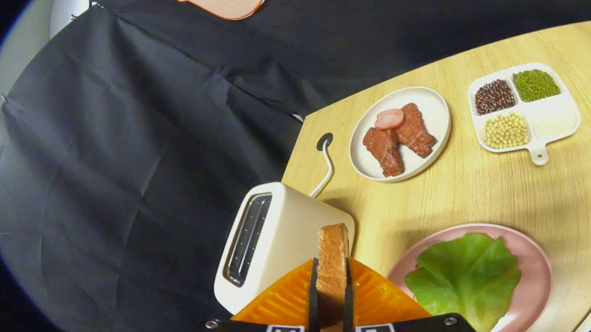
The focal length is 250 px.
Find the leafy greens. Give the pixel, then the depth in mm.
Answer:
(466, 274), 184 mm

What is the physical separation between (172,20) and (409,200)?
1.009 m

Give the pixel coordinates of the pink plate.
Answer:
(538,271)

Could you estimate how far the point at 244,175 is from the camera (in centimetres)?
96.4

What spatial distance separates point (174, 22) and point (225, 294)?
38.70 inches

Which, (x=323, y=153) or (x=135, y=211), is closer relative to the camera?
(x=323, y=153)

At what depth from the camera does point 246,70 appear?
0.873 m

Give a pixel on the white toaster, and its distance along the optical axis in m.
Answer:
(273, 241), 0.269 m

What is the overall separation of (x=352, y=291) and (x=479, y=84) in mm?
389

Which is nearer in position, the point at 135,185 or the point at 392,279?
the point at 392,279

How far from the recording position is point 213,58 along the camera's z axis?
2.766ft

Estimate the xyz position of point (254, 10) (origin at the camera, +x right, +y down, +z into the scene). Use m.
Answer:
(-0.140, -0.509, 0.571)

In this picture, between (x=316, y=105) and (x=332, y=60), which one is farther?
(x=316, y=105)

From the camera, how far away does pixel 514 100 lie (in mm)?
226

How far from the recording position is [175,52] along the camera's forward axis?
82.8cm

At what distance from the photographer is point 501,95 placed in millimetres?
249

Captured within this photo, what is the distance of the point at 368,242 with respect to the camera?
34.2 cm

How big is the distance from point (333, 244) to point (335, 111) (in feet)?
1.800

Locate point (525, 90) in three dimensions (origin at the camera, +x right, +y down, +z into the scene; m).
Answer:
(0.313, -0.123, 0.211)

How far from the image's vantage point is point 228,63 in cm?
85.0
